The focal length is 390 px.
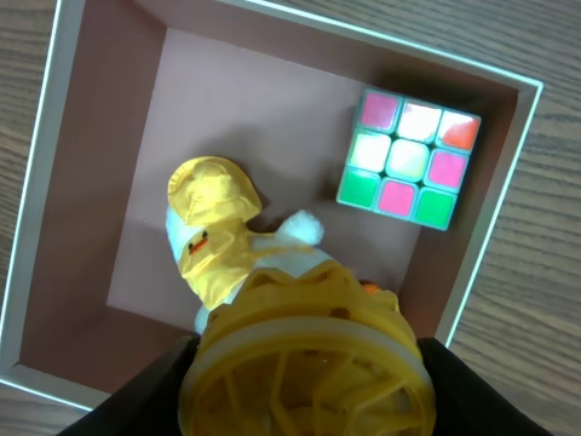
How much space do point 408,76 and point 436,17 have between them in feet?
0.223

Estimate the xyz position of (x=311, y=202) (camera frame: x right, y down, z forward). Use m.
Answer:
(0.014, -0.010, 0.251)

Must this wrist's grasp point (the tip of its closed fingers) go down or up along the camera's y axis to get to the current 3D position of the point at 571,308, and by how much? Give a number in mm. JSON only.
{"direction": "down", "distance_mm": 23}

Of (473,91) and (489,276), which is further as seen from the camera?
(489,276)

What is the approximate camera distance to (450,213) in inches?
7.41

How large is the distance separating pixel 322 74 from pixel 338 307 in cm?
19.3

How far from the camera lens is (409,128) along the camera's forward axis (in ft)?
0.604

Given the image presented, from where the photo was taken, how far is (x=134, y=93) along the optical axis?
232 millimetres

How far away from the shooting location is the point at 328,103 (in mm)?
240

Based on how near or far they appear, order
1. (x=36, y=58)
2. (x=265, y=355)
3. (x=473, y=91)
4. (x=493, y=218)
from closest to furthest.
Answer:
(x=265, y=355) → (x=493, y=218) → (x=473, y=91) → (x=36, y=58)

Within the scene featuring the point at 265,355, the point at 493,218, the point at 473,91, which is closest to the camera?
the point at 265,355

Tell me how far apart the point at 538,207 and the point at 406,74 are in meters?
0.126

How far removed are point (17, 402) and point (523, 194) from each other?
0.382m

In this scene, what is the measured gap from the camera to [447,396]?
0.070 m

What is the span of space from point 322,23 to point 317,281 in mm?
121

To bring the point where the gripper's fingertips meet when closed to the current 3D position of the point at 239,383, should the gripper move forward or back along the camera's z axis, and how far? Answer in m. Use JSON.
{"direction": "back", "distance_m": 0.023}

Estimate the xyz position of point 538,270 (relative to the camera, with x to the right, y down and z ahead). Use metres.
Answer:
(0.157, 0.033, 0.242)

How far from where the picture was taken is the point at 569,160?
231mm

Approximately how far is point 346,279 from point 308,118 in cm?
17.5

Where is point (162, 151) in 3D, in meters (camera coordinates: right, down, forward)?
(-0.082, -0.043, 0.256)

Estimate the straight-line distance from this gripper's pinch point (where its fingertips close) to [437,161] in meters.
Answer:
0.128

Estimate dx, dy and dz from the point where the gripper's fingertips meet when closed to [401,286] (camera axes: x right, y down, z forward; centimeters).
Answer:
(6.9, 1.0, 15.7)

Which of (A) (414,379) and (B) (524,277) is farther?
(B) (524,277)

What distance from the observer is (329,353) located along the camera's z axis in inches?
2.81

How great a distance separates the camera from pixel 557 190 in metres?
0.234

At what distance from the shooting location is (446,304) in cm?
17.0
